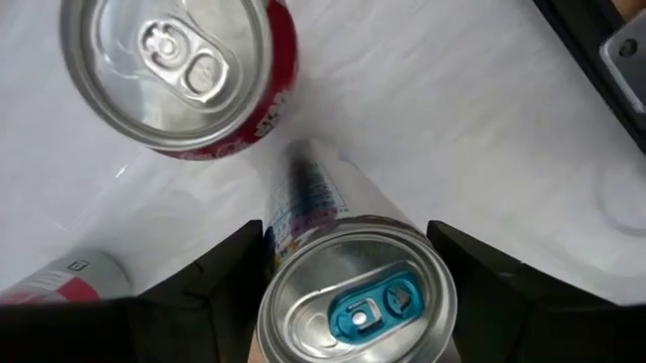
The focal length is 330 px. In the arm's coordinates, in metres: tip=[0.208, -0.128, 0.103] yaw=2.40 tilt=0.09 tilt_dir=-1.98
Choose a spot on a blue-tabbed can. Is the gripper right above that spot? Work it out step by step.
Blue-tabbed can: pixel (355, 295)
Going straight down, the gripper lands at: (353, 238)
Offset right in the image ≈ -0.001 m
Offset up in the image ≈ -0.002 m
Image right, in the arm's axes = (cos(yaw), sin(yaw)) = (cos(2.40), sin(2.40)) = (-0.737, 0.675)
Image up, in the arm's axes = (-sin(yaw), cos(yaw)) = (-0.675, -0.737)
Move = offset right × image right + offset up × image up = -0.001 × (-0.737, 0.675) + (-0.002) × (-0.675, -0.737) = (0.002, 0.001) m
Goal = tip + move = (0.208, -0.128) + (0.002, 0.001) = (0.210, -0.127) m
Distance to move = √(0.002² + 0.001²) = 0.002 m
Lined up (within 0.02 m)? 0.002 < 0.02, so yes
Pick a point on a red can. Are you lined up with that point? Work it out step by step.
Red can: pixel (181, 70)
Going straight down, the gripper lands at: (353, 238)
Offset right in the image ≈ -0.047 m
Offset up in the image ≈ 0.052 m
Image right, in the arm's axes = (cos(yaw), sin(yaw)) = (cos(2.40), sin(2.40)) = (-0.737, 0.675)
Image up, in the arm's axes = (-sin(yaw), cos(yaw)) = (-0.675, -0.737)
Move = offset right × image right + offset up × image up = -0.047 × (-0.737, 0.675) + 0.052 × (-0.675, -0.737) = (0.000, -0.070) m
Goal = tip + move = (0.208, -0.128) + (0.000, -0.070) = (0.208, -0.198) m
Distance to move = √(0.000² + (-0.070)²) = 0.070 m
Lined up (within 0.02 m)? 0.070 ≥ 0.02, so no
